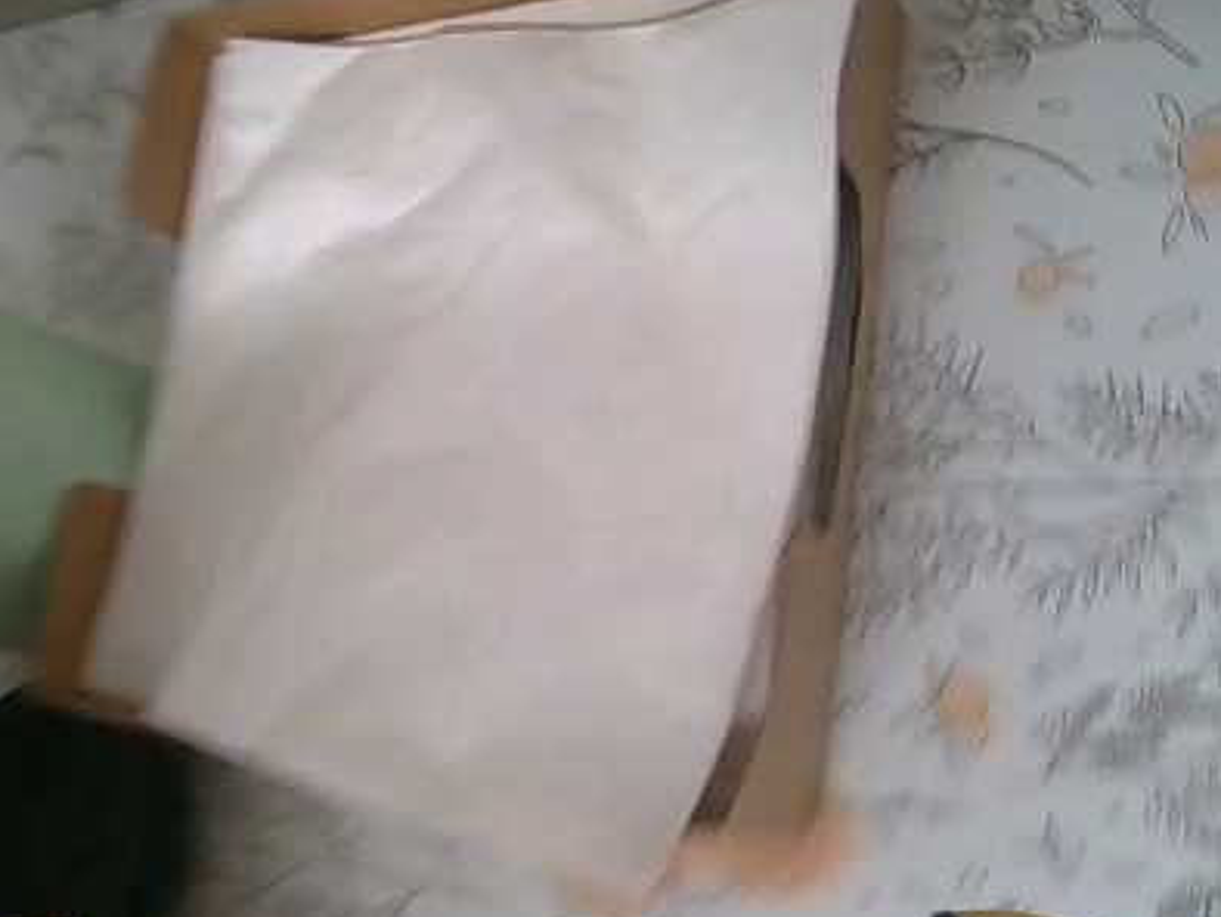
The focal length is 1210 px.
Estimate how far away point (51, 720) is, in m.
0.378
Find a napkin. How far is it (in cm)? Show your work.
Location: (497, 345)
Edge pixels: (393, 810), (564, 0)
Size in the image = √((564 − 393)² + (810 − 0)²) = 828 px
Real size ≈ 20.7 cm
Depth = focal length × real size ÷ size in the image = 1210 × 20.7 ÷ 828 = 30.2 cm
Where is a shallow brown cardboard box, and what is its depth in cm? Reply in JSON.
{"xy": [763, 791], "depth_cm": 24.3}
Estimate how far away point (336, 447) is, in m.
0.306
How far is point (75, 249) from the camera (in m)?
0.457
